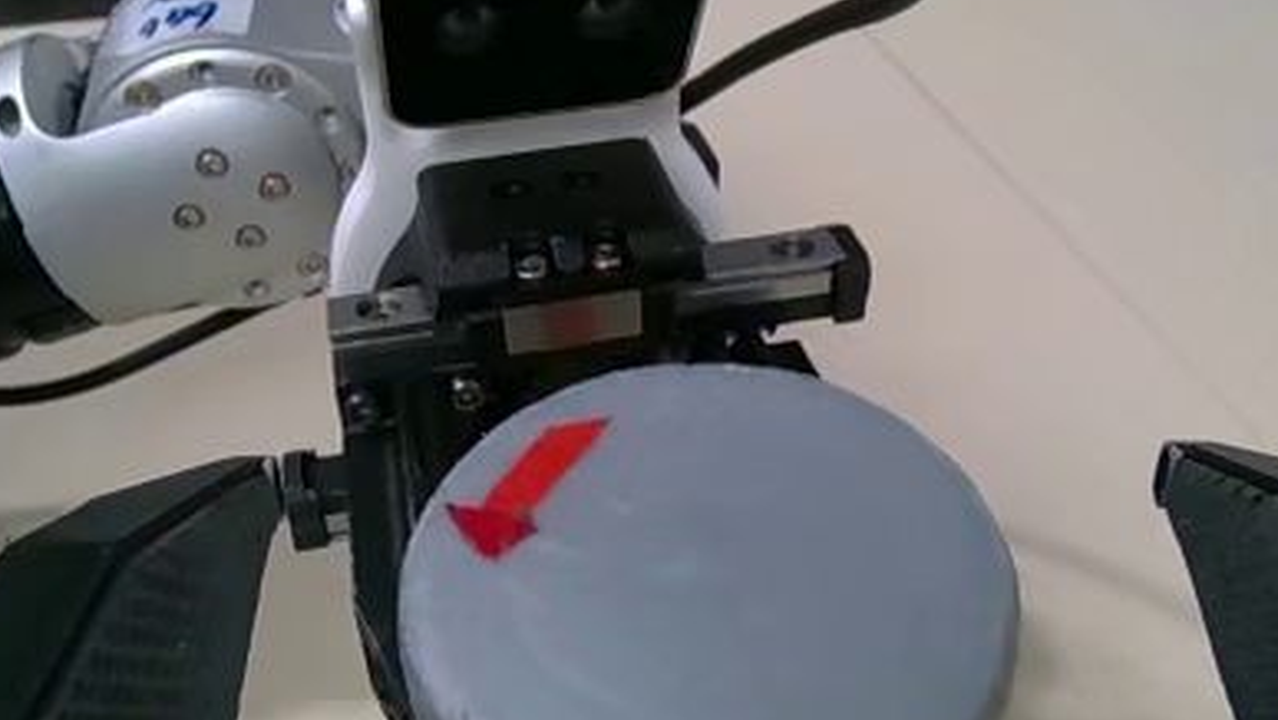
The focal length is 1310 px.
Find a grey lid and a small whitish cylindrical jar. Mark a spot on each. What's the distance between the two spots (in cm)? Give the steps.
Grey lid: at (728, 682), depth ≈ 9.0 cm
Small whitish cylindrical jar: at (714, 599), depth ≈ 9.5 cm
Gap in the image plane ≈ 0.5 cm
Depth gap = 9.5 − 9.0 = 0.5 cm
Total distance = √(gap in the image plane² + depth gap²) = √(0.5² + 0.5²) = 0.7 cm
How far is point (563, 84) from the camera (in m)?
0.18
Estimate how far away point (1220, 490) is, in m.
0.10
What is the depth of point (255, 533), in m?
0.09
